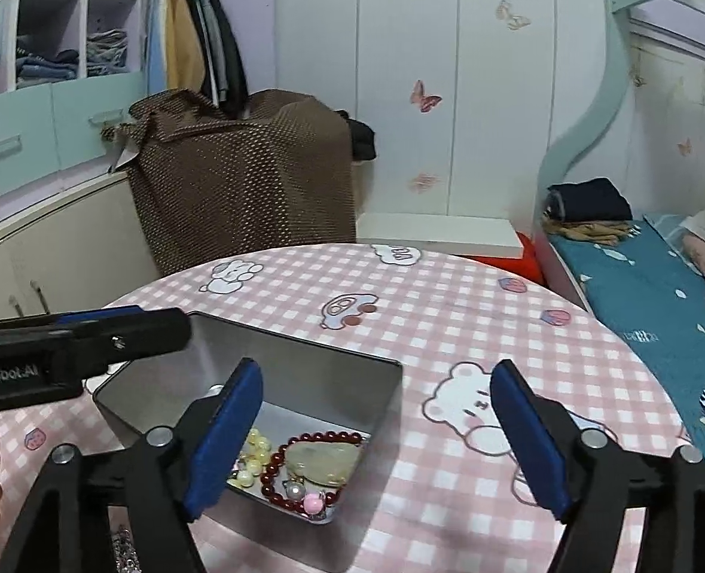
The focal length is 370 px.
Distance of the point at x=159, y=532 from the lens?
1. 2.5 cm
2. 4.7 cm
2
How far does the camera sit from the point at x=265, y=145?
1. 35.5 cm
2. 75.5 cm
2
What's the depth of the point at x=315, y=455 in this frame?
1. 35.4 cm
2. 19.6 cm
2
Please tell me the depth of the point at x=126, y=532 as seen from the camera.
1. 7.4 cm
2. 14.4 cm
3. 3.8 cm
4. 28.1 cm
2
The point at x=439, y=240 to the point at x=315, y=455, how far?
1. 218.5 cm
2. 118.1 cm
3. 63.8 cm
2
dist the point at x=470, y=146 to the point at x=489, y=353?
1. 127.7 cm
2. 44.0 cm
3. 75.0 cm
1
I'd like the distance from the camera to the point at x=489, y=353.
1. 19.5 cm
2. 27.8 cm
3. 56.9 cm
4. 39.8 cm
2
